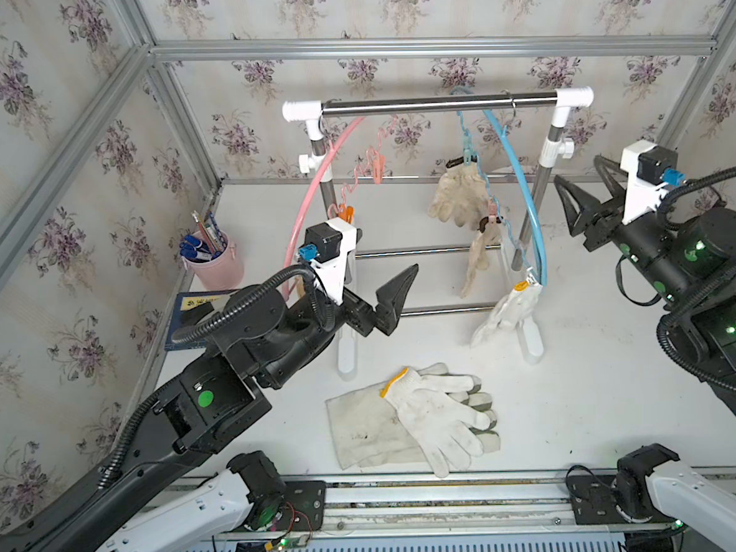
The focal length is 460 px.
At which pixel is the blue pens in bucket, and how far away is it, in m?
(208, 244), 0.978 m
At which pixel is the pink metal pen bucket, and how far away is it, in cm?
(228, 261), 93.7 cm
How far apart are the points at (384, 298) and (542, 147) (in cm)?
38.8
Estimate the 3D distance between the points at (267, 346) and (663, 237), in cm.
44.3
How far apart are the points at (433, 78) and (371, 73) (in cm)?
14.4
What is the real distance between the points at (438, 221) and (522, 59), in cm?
41.7
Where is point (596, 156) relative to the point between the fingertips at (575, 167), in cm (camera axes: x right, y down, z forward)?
2.8, -1.4, 0.0
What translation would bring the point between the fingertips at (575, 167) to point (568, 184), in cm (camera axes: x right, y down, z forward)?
-2.1, 2.6, -3.5
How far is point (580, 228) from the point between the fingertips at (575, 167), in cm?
9.3
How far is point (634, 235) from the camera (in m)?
0.532
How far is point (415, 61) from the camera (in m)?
1.041
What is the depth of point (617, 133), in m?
1.189
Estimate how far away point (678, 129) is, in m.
1.130
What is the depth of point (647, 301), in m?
0.580
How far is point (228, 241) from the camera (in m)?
0.965
